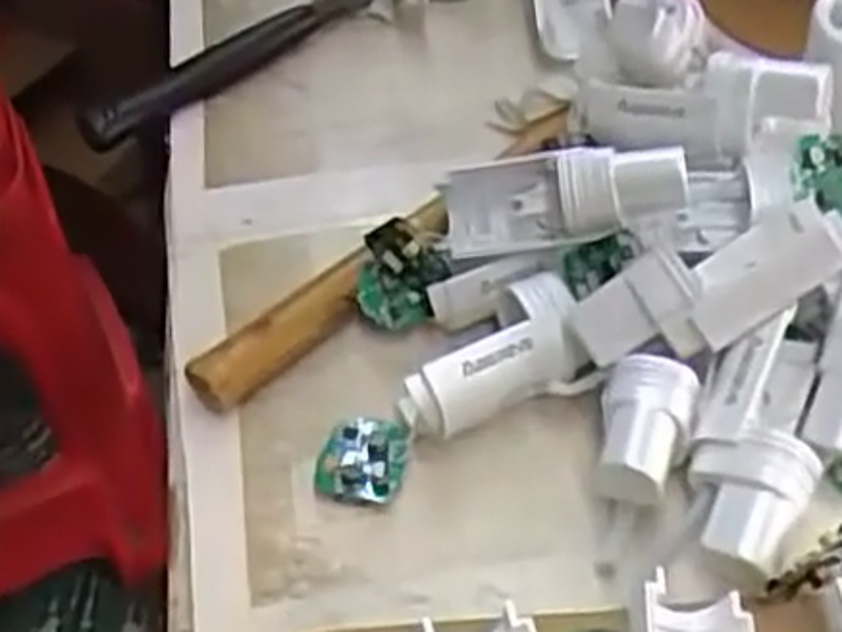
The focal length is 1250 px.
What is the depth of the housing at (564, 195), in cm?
44.5
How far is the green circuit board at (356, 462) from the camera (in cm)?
42.8
